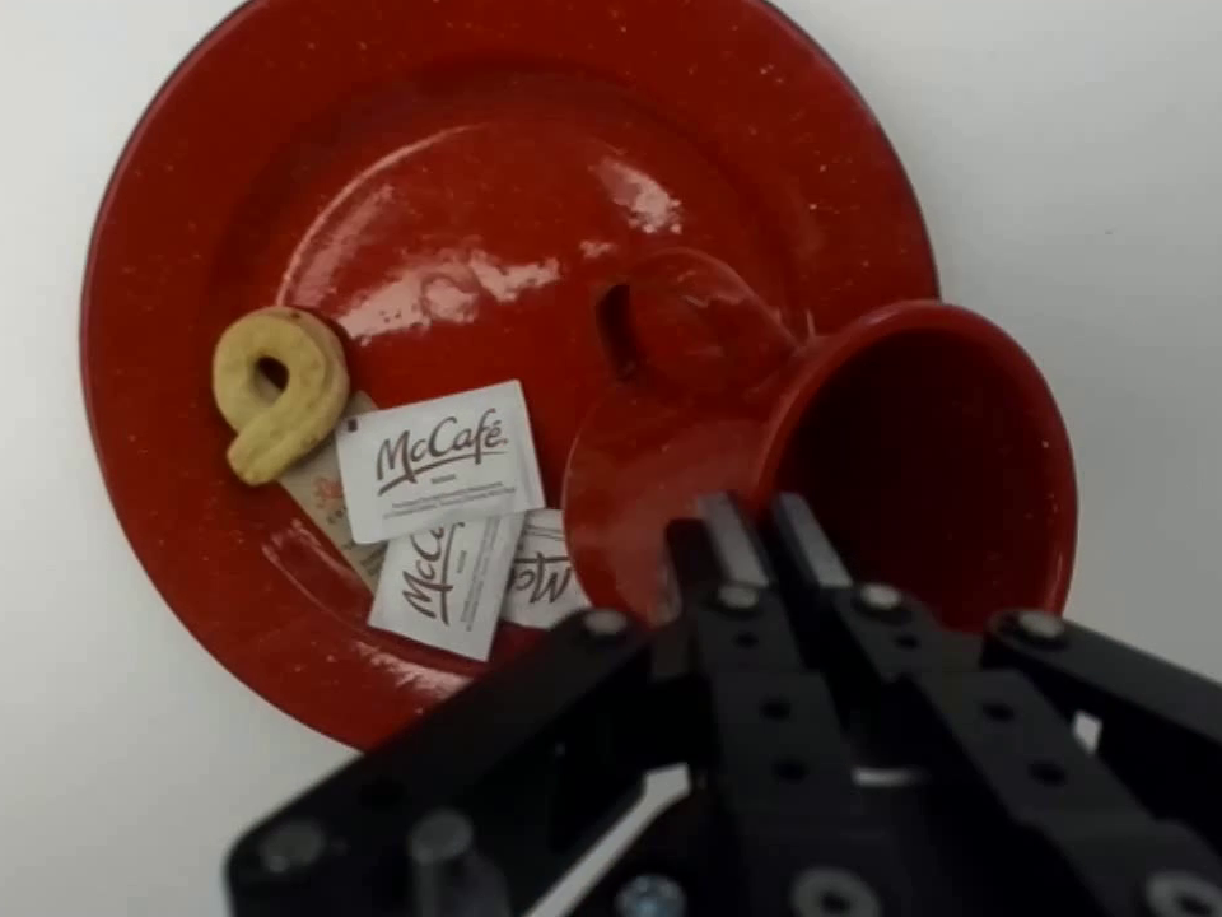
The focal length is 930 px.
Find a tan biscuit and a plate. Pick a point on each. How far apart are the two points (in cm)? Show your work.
Tan biscuit: pixel (311, 389), depth ≈ 29.1 cm
Plate: pixel (475, 166), depth ≈ 28.6 cm
Gap across the image ≈ 8.5 cm
Depth gap = 29.1 − 28.6 = 0.5 cm
Straight-line distance = √(gap across the image² + depth gap²) = √(8.5² + 0.5²) = 8.5 cm
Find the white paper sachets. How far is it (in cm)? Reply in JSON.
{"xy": [443, 460], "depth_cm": 30.0}
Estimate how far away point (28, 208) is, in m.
0.305
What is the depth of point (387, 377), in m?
0.303
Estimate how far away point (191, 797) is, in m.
0.347
